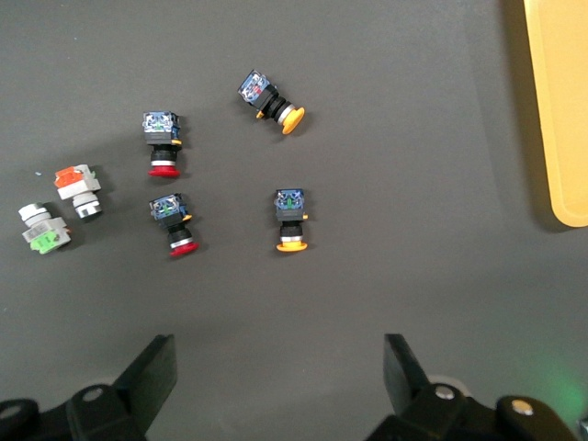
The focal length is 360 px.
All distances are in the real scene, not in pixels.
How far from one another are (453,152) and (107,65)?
449 mm

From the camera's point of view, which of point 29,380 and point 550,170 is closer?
point 550,170

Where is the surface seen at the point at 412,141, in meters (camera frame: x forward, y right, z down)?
(0.451, 0.147, -0.103)

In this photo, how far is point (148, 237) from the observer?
474 mm

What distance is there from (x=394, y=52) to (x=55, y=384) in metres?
0.649

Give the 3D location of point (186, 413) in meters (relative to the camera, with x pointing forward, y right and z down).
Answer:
(0.515, -0.161, 0.280)

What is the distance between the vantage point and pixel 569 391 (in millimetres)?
505

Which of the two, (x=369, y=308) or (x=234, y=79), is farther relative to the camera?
(x=369, y=308)

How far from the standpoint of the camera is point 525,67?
1.420ft

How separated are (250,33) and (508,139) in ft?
1.146

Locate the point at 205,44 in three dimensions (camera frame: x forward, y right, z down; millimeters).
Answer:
(435, -112, -218)

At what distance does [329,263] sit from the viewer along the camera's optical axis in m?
0.478

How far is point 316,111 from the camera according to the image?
44.7 centimetres

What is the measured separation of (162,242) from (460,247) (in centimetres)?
39.9

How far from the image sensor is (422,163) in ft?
1.494

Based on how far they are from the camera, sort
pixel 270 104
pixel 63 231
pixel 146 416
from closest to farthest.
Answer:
pixel 146 416 → pixel 270 104 → pixel 63 231

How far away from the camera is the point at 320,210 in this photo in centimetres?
46.7

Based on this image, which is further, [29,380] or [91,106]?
[29,380]

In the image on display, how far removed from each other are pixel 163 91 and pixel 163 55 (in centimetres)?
4.3

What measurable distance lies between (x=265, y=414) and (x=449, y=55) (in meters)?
0.544

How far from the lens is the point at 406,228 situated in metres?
0.469

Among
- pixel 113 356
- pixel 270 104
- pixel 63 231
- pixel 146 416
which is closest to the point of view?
pixel 146 416

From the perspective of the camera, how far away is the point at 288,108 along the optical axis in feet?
1.380
